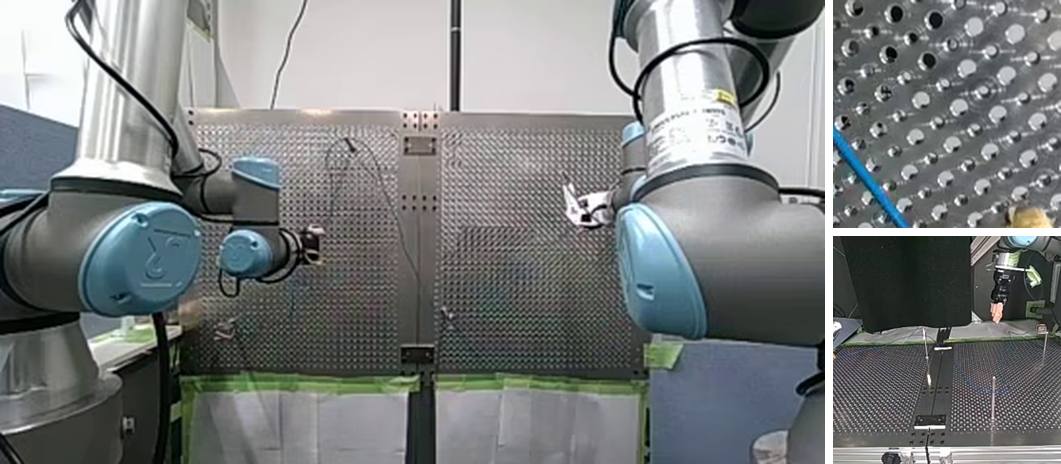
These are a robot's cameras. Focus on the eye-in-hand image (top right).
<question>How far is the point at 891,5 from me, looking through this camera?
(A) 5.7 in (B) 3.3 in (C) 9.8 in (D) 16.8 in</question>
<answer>(C) 9.8 in</answer>
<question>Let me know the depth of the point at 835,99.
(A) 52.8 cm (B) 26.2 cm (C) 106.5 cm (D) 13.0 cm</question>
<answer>(B) 26.2 cm</answer>
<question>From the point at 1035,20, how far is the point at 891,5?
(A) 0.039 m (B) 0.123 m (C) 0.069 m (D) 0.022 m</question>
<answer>(C) 0.069 m</answer>
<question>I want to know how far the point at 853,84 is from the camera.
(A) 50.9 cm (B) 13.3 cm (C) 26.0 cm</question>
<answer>(C) 26.0 cm</answer>
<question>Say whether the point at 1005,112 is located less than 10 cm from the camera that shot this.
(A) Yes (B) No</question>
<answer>(B) No</answer>
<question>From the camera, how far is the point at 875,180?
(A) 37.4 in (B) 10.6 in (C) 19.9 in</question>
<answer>(B) 10.6 in</answer>
